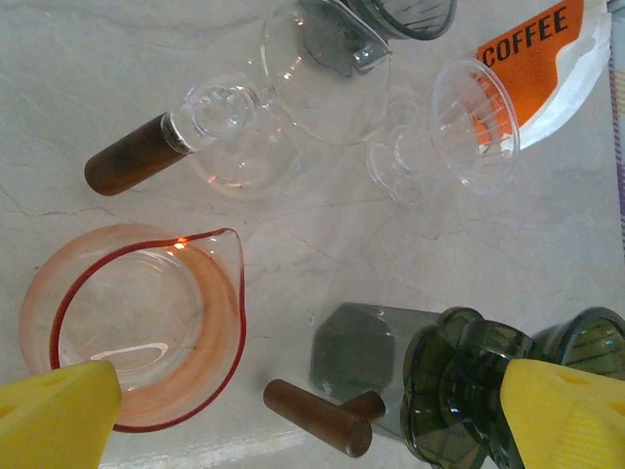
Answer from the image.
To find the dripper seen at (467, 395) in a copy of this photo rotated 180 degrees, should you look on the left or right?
left
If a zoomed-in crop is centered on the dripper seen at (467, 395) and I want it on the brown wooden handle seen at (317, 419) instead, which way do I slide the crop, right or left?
left
